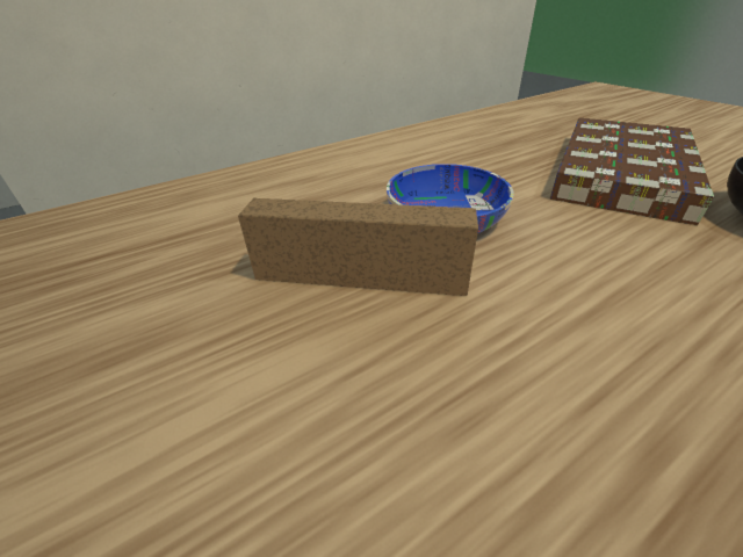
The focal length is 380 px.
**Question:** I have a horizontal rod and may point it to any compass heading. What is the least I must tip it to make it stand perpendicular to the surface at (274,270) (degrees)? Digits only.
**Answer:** 0

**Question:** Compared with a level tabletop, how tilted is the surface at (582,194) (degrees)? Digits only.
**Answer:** 90

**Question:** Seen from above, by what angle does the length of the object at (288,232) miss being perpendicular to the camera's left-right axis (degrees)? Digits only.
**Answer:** 80

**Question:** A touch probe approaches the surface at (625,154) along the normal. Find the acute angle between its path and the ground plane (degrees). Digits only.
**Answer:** 90

